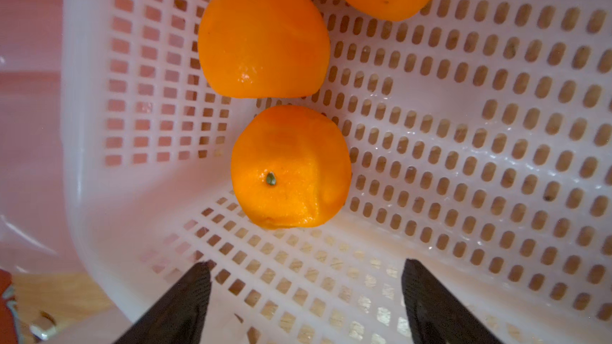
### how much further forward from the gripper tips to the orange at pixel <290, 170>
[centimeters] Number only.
5

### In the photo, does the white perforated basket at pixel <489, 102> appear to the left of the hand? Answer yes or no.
No.

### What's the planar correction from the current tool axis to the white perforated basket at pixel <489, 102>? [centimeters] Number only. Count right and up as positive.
(10, 4)

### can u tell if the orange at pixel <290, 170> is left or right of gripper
left

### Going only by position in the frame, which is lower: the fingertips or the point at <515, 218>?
The fingertips.

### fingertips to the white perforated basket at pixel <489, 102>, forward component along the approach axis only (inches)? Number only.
3

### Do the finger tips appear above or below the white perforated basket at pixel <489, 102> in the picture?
Below.

